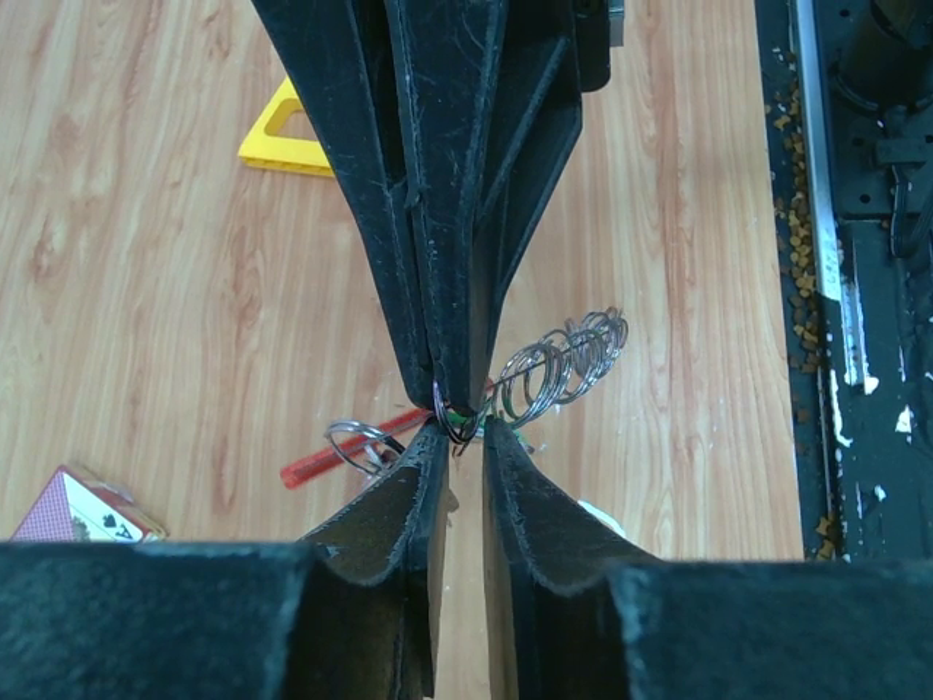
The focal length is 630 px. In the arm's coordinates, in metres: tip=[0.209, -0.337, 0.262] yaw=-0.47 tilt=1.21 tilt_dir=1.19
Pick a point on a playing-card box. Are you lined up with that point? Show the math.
Playing-card box: pixel (85, 511)
Spot straight below the gripper: (560, 508)
Gap right in the image ~ -0.312 m
Gap up in the image ~ -0.002 m
Image right, in the arm's axes = (cos(yaw), sin(yaw)) = (cos(-0.47), sin(-0.47)) = (0.892, -0.453)
Image up, in the arm's axes = (-sin(yaw), cos(yaw)) = (0.453, 0.892)
Move = gap right * image right + gap up * image up = -0.312 * (0.892, -0.453) + (-0.002) * (0.453, 0.892) = (-0.279, 0.140) m
New position = tip + move = (0.209, -0.337) + (-0.279, 0.140) = (-0.070, -0.197) m
Length of the move = sqrt((-0.279)**2 + 0.140**2) = 0.312 m
Lined up (within 0.02 m)? 0.312 >= 0.02, so no
